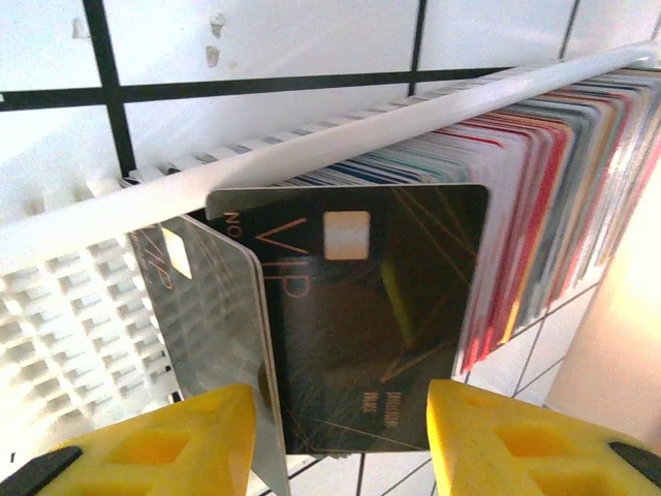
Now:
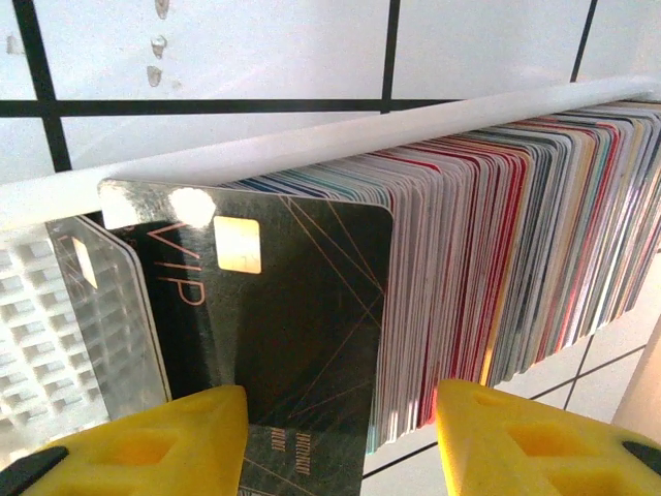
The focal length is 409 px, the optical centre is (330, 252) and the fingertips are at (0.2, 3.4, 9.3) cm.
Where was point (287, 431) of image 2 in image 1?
[379, 393]
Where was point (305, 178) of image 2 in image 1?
[388, 158]
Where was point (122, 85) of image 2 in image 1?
[182, 67]
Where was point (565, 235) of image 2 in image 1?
[582, 195]
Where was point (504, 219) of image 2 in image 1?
[544, 186]
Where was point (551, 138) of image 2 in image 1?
[579, 110]
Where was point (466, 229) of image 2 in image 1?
[516, 198]
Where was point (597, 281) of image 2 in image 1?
[595, 232]
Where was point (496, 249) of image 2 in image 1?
[534, 213]
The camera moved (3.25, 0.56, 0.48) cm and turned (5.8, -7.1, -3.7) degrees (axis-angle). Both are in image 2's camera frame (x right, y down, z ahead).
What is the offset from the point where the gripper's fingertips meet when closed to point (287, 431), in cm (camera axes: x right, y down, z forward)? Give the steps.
Match in image 1: (379, 393)
Lens distortion: small
Without the rotation = (379, 393) rotated by (-5.8, 7.1, 3.7) degrees = (423, 450)
Parallax in x = 423 - 287 = 136 px
Pixels from centre = 423 - 330 = 93 px
Depth = (focal length · move right - pixels from centre · move ahead) / parallax = (409 · 3.25 - 93 · 0.48) / 136 = (1329.25 - 44.64) / 136 = 1284.61 / 136 = 9.4 cm
Right of the camera = (x - centre x) · depth / focal length = (287 - 330) · 9.4 / 409 = -1.0 cm
Down from the camera = (y - centre y) · depth / focal length = (431 - 252) · 9.4 / 409 = 4.1 cm
Offset = (right, down, depth) - fingertips = (-1.0, 4.1, 9.4) - (0.2, 3.4, 9.3) = (-1.2, 0.7, 0.1) cm
If I closed now, would that point be between the fingertips? yes
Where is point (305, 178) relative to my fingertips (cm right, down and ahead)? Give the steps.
Match in image 1: (388, 158)
Lens distortion: small
Without the rotation = (388, 158) rotated by (-5.8, 7.1, 3.7) degrees = (444, 204)
Parallax in x = 444 - 305 = 139 px
Pixels from centre = 444 - 330 = 114 px
Depth = (focal length · move right - pixels from centre · move ahead) / parallax = (409 · 3.25 - 114 · 0.48) / 139 = (1329.25 - 54.72) / 139 = 1274.53 / 139 = 9.2 cm
Right of the camera = (x - centre x) · depth / focal length = (305 - 330) · 9.2 / 409 = -0.6 cm
Down from the camera = (y - centre y) · depth / focal length = (178 - 252) · 9.2 / 409 = -1.7 cm
Offset = (right, down, depth) - fingertips = (-0.6, -1.7, 9.2) - (0.2, 3.4, 9.3) = (-0.8, -5.1, -0.1) cm
If I closed now, would that point be between the fingertips? no
